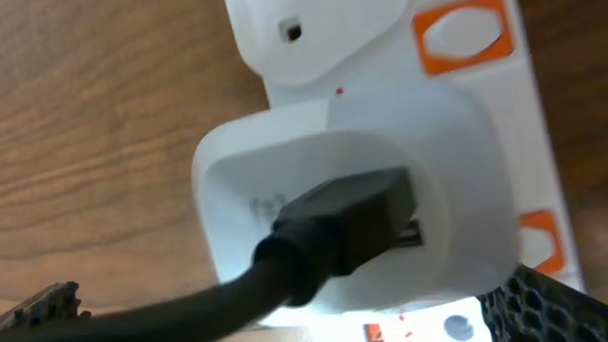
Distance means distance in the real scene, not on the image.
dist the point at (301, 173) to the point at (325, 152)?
approx. 0.7 cm

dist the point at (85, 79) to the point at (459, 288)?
approx. 16.3 cm

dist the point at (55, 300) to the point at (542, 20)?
approx. 13.7 cm

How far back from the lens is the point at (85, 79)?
approx. 16.7 cm

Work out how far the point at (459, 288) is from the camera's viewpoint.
approx. 7.8 cm

